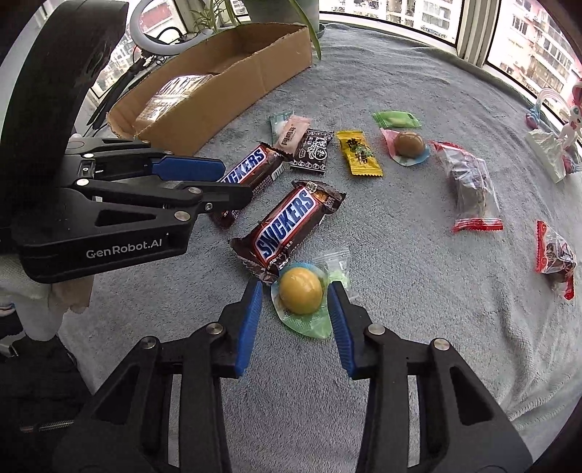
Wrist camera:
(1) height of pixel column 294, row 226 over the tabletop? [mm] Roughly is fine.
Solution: ~17 millimeters.
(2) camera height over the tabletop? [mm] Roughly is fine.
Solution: ~145 millimeters.
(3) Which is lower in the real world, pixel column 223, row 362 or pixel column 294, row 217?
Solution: Pixel column 294, row 217.
